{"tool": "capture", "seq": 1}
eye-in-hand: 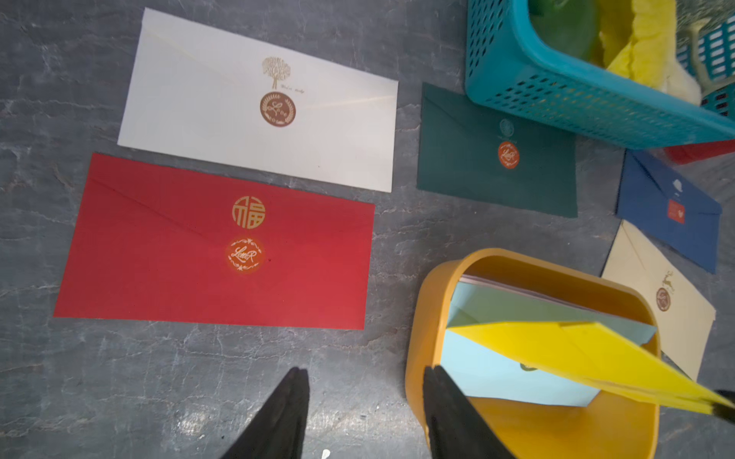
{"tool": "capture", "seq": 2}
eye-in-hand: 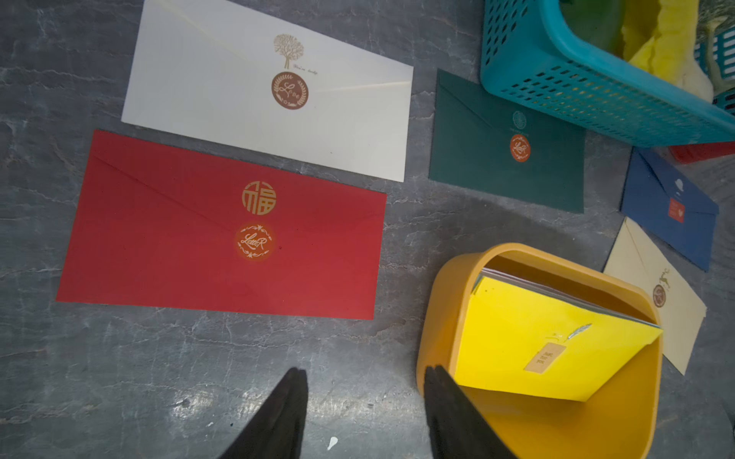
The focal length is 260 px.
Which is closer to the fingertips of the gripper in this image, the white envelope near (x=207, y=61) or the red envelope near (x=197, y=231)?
The red envelope
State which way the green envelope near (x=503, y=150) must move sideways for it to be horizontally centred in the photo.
Left
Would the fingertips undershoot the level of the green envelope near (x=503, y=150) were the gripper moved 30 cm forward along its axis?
No
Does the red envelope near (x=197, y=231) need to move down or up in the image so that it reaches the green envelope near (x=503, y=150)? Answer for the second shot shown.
Up
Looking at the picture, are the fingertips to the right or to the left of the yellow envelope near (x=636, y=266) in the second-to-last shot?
Left
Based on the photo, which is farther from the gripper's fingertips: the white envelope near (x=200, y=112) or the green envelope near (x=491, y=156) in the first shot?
The green envelope
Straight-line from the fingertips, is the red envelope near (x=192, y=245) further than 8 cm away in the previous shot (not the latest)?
Yes
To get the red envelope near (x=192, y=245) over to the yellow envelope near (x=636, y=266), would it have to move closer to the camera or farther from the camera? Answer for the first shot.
Farther
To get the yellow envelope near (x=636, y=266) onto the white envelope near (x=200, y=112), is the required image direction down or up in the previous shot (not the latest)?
Up
